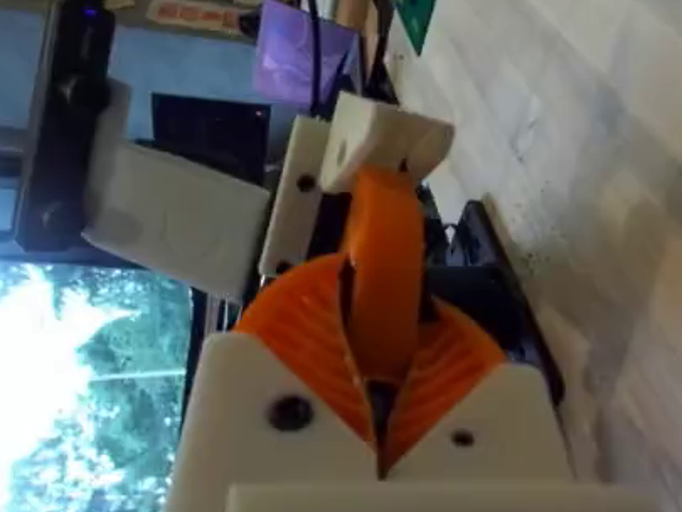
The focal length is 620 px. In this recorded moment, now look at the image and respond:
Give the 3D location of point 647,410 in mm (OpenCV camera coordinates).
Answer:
(152, 76, 298)

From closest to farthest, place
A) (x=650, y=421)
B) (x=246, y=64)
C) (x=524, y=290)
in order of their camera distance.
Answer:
1. (x=650, y=421)
2. (x=524, y=290)
3. (x=246, y=64)

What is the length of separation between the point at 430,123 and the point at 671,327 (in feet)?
0.541

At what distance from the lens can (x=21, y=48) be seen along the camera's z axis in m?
3.124

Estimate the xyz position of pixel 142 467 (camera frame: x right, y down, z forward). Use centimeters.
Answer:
(-116.9, 125.0, 371.0)

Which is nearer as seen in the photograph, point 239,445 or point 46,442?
point 239,445

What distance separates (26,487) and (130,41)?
100.47 inches

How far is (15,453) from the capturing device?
3.574 m

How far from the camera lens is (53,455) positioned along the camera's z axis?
361.2cm

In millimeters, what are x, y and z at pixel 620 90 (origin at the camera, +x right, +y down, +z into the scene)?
(156, -93, 337)

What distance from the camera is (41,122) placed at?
298 mm

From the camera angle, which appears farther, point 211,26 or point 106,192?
point 211,26

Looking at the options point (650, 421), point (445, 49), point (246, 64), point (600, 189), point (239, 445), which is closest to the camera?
point (239, 445)

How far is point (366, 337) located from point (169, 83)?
11.078ft

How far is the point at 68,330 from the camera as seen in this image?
3.544 metres

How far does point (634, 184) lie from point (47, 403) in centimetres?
381.6

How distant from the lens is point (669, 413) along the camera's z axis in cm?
28.3

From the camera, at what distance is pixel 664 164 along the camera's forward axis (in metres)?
0.297

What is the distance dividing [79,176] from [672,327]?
29.7 centimetres

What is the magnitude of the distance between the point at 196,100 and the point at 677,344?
185.7cm

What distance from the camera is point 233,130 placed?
2.025 meters

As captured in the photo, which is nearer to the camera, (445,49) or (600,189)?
(600,189)

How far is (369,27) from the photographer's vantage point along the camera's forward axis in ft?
4.776
